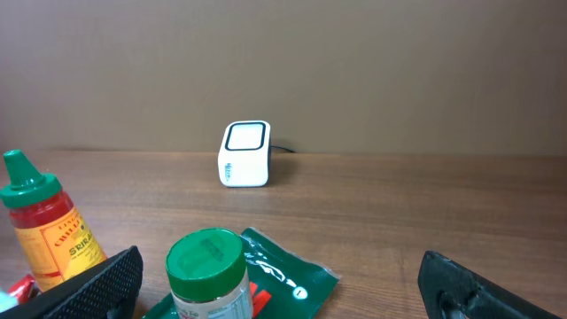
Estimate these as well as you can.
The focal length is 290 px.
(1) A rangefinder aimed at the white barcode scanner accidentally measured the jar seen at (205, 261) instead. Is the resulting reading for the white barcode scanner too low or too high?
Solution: Too low
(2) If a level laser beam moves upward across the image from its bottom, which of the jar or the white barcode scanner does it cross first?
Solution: The jar
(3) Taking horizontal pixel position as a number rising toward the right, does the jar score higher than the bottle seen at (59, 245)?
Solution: Yes
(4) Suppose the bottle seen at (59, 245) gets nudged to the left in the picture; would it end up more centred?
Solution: No
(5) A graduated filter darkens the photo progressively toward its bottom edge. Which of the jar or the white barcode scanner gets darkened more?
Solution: The jar
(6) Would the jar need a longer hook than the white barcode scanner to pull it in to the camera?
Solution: No
